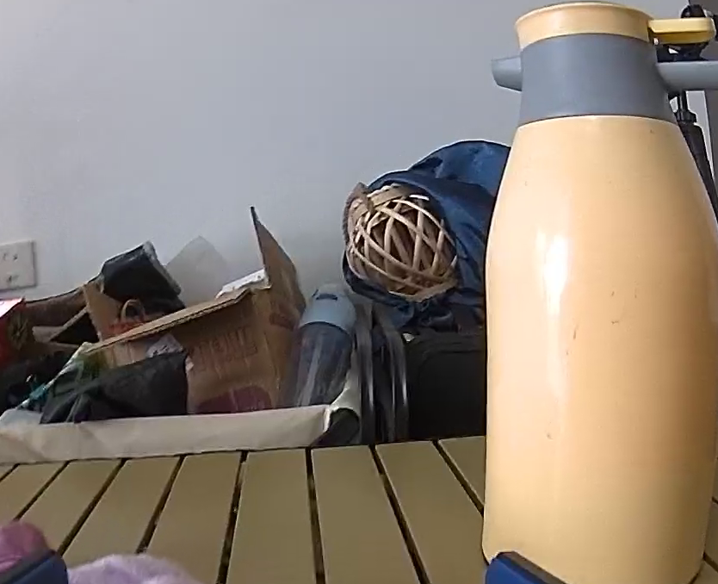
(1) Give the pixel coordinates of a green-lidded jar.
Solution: I can't answer that: there isn't a green-lidded jar in the photo.
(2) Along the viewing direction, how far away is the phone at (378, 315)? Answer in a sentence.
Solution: I can't see the phone here.
(3) Tell me the distance between the surface at (591, 249) and the tall yellow jug at (605, 336). Tell me briefly.
Solution: Just about 41 millimeters.
